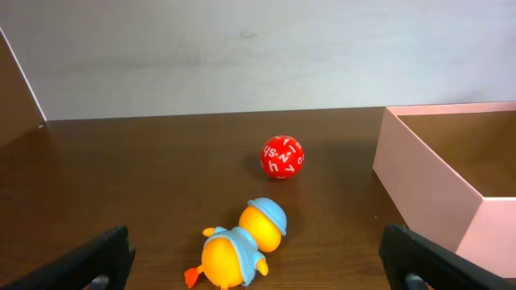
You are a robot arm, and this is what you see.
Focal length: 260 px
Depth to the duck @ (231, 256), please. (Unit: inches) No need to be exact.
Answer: 9 in
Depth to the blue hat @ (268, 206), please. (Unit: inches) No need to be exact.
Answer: 11 in
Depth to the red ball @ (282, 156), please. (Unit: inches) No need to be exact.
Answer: 15 in
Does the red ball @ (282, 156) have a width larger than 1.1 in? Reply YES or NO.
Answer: YES
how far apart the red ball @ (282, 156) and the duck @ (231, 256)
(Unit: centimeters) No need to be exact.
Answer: 17 cm
